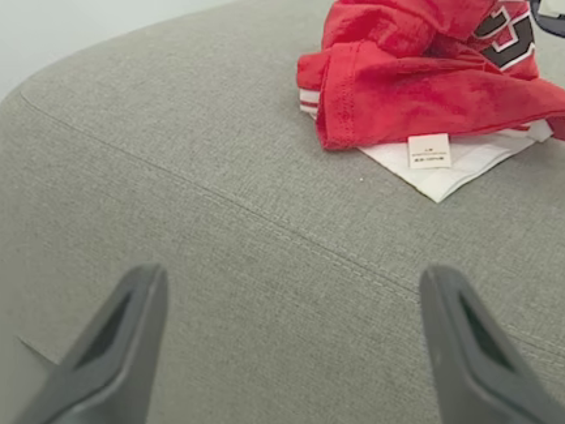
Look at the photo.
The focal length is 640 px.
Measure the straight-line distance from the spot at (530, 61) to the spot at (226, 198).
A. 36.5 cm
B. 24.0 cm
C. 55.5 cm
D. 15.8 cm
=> B. 24.0 cm
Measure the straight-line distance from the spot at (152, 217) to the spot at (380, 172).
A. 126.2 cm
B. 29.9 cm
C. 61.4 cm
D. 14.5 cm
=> D. 14.5 cm
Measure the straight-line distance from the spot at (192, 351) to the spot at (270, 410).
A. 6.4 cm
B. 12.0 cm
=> A. 6.4 cm
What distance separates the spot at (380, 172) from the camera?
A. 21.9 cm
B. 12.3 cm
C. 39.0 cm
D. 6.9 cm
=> C. 39.0 cm
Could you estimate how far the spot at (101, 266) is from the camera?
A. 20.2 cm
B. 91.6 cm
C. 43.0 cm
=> C. 43.0 cm
